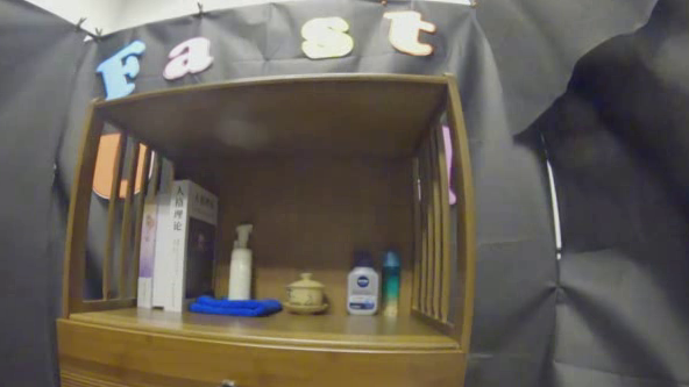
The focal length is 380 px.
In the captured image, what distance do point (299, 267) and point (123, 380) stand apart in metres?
0.45

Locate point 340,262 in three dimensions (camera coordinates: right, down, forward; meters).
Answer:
(-0.007, 0.161, 0.764)

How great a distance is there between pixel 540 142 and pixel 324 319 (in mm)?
969

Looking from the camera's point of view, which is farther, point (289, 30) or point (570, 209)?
point (289, 30)

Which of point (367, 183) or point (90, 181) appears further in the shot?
point (367, 183)

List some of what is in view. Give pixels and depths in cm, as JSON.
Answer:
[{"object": "wooden cabinet", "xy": [269, 344], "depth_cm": 38.7}, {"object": "pump bottle", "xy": [241, 264], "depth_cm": 71.8}, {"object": "small lidded pot", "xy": [307, 292], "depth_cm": 67.2}]

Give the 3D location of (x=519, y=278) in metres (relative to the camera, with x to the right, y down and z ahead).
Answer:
(0.514, 0.248, 0.967)

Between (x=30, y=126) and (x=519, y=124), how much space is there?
176.1 centimetres

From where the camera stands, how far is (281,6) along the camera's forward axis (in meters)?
1.38

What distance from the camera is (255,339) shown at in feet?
1.30

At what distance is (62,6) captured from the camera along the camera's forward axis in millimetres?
1253

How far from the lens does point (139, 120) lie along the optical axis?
587mm

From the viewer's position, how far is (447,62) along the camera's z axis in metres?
1.25

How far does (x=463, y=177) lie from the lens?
1.461 ft

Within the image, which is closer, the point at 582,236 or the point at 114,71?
the point at 582,236

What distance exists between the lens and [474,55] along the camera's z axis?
1.26m

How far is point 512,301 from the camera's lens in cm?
94.7

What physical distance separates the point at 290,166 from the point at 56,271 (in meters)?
1.02
